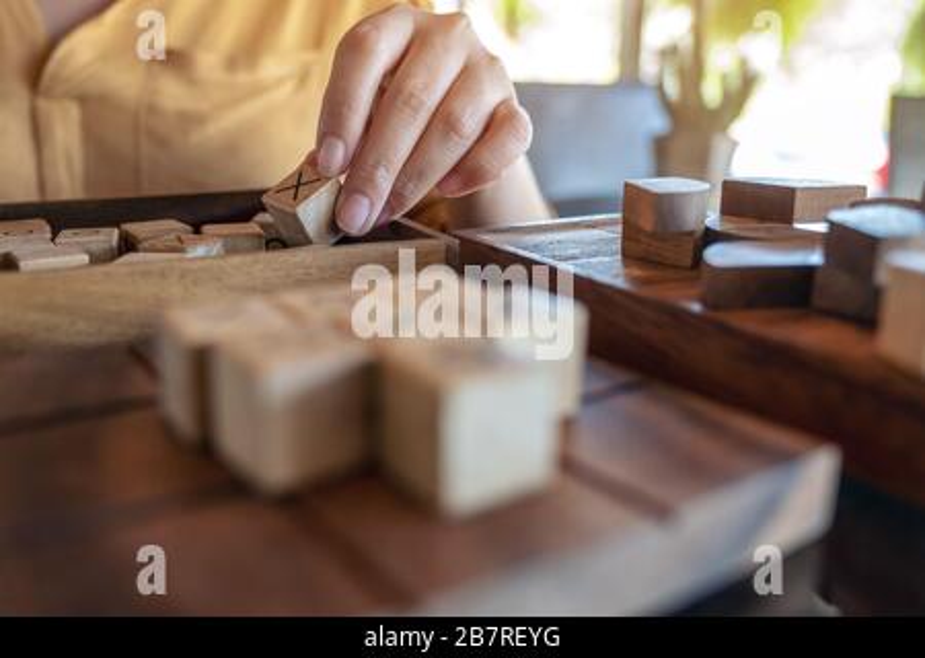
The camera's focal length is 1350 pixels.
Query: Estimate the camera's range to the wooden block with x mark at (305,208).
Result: 42.5 cm
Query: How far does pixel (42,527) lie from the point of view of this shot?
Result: 28.7 cm
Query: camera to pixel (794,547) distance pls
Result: 31.0 cm
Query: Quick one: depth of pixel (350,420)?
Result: 29.4 cm
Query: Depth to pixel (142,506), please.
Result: 29.2 cm
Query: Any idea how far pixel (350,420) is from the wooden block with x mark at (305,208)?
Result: 14.6 cm
